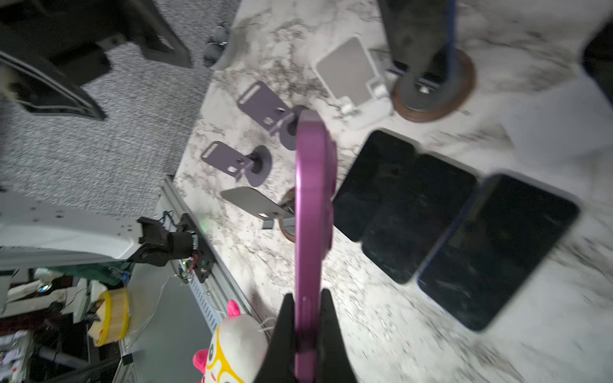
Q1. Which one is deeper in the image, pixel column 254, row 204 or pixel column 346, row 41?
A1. pixel column 254, row 204

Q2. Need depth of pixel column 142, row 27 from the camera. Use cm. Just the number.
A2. 18.9

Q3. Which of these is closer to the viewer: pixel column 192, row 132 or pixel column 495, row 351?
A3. pixel column 495, row 351

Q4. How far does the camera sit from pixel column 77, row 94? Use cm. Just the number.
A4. 13.4

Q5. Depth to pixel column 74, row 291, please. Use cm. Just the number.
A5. 106.1

